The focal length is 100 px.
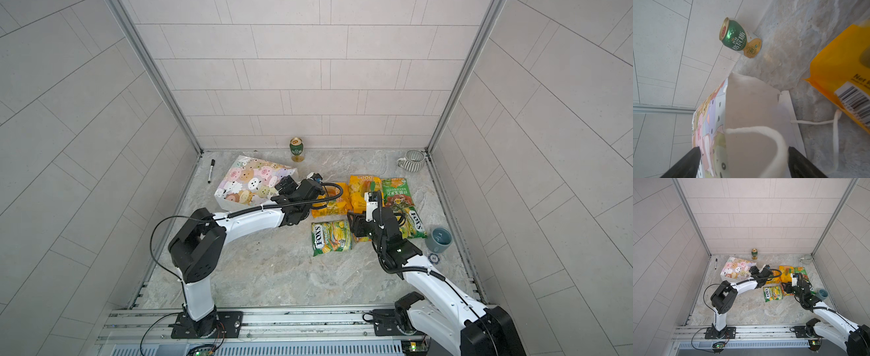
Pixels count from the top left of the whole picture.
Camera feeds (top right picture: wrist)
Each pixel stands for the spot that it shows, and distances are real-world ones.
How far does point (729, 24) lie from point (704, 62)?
226mm

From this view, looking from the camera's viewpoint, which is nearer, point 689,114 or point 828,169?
point 828,169

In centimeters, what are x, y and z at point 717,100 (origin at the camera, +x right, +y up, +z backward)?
(-4.3, -1.4, -12.2)

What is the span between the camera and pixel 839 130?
0.151 metres

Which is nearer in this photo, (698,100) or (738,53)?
(738,53)

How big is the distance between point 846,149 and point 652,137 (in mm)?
650

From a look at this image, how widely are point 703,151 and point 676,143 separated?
456 millimetres

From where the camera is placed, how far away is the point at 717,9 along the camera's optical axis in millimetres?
306

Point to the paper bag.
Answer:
(752, 107)

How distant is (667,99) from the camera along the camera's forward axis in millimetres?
492

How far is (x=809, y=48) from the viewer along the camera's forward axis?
206 millimetres

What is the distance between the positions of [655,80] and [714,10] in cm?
36.9

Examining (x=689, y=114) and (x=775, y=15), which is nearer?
(x=775, y=15)

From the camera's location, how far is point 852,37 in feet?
0.363

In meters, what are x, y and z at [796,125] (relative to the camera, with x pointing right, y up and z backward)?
(0.083, -0.066, -0.193)

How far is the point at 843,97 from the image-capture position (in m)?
0.122

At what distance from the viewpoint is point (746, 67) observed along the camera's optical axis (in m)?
0.364

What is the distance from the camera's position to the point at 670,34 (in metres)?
0.307
